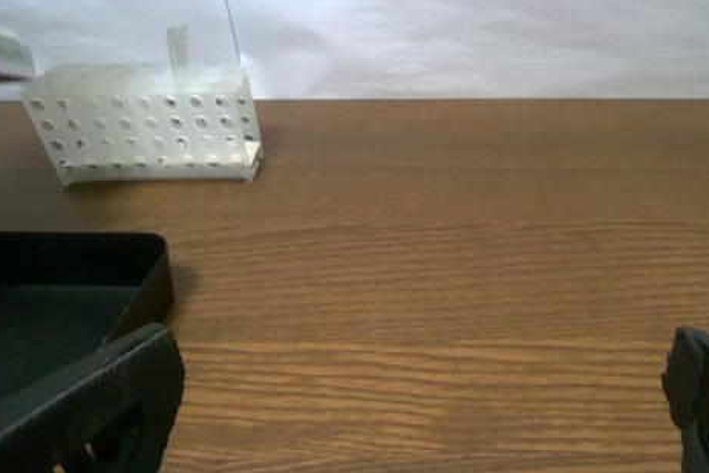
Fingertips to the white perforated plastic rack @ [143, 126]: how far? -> 43.0 cm
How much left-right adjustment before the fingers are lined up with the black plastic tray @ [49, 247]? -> Left by 26.3 cm
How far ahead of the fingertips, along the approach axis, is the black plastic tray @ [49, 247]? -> 17.7 cm
